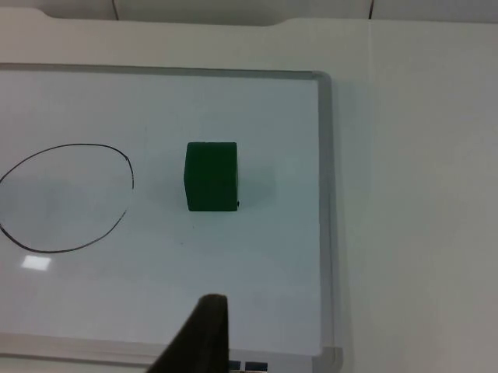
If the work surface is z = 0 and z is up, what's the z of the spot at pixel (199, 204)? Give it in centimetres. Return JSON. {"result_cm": 1.6}
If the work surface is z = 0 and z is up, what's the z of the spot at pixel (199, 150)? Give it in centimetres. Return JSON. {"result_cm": 5.7}
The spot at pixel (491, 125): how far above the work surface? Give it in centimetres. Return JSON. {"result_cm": 0.0}
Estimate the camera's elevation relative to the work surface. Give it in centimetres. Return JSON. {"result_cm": 37.3}
